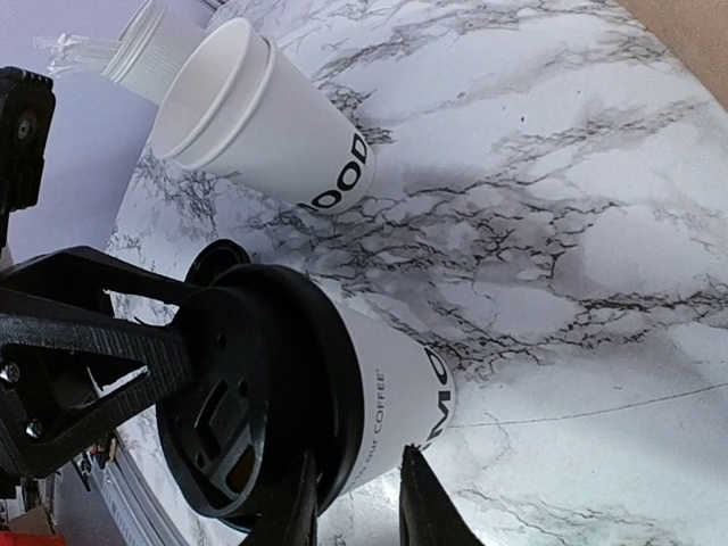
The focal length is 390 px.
Q: If you measured from the camera, would point (x=472, y=182) or point (x=673, y=263) be closer?
A: point (x=673, y=263)
Q: Let me check the distance from point (x=246, y=213) to point (x=472, y=182). (in centimeters)
A: 20.6
Q: Between point (x=505, y=35) and point (x=633, y=431), which is further from where the shot was taken?
A: point (x=505, y=35)
Q: Which is nearer to the camera, would you say: point (x=246, y=213) or point (x=482, y=140)?
A: point (x=482, y=140)
Q: Is the gap between the camera and point (x=378, y=511) smaller than 35 cm?
A: Yes.
Q: Can you estimate how far point (x=505, y=35) is from point (x=378, y=511)? (in centimeters)
A: 31.0
Q: What's the straight distance from point (x=673, y=263) over to point (x=633, y=431)? (in centimeters)
A: 7.7
